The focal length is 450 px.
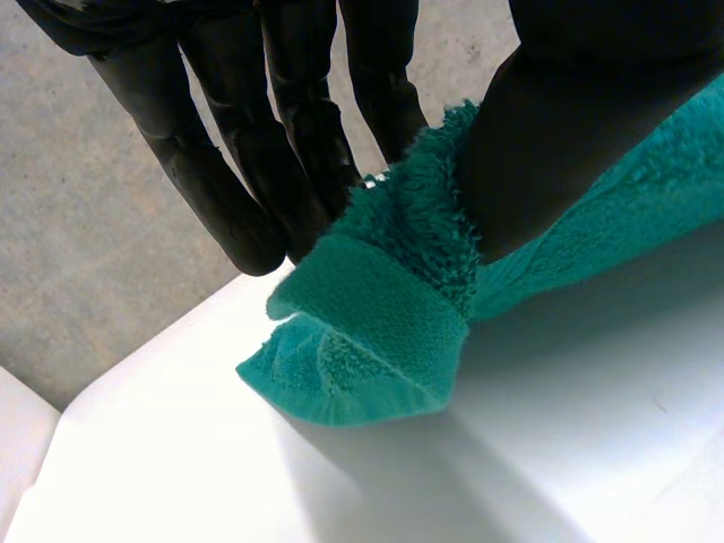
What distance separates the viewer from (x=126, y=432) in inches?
16.64

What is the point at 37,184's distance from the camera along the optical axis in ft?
1.682

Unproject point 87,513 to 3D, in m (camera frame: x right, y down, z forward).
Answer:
(-0.216, 0.187, 0.345)

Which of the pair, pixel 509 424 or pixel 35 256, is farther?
pixel 35 256

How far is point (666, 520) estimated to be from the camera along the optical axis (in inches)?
6.11

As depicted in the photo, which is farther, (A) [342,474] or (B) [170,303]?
(B) [170,303]

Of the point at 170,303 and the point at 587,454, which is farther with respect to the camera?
the point at 170,303

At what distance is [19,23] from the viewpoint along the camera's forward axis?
1.530 ft

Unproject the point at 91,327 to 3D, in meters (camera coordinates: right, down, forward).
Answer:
(-0.357, 0.069, 0.579)

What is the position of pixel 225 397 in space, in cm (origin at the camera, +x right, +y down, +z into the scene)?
(-11.9, 10.6, 38.4)

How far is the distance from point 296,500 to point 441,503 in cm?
9.0

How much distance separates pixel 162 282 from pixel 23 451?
0.783 feet

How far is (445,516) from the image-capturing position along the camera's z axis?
199 millimetres

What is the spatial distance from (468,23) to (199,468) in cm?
69.9

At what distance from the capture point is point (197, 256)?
609 millimetres

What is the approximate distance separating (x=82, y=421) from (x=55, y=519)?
164 mm

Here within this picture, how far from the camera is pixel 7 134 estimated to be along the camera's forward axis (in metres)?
0.488

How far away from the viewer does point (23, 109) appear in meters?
0.487

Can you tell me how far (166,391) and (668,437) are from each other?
16.75 inches

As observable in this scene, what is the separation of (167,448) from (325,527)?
196 mm

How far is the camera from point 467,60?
0.690m
